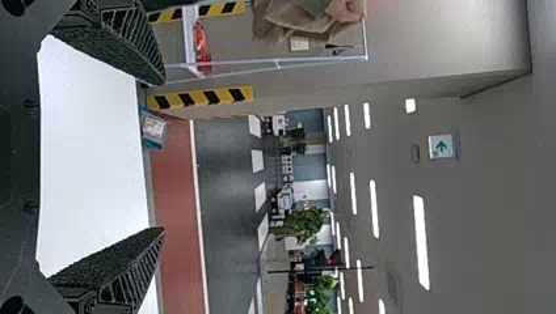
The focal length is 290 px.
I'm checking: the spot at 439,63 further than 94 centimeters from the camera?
Yes.

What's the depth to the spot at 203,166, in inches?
131.0 inches.

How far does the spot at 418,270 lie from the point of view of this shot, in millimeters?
4082 millimeters.

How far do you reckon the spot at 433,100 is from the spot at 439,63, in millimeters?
1275 millimeters.

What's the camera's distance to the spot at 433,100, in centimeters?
305.7 centimeters.

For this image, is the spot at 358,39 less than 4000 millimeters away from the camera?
Yes.

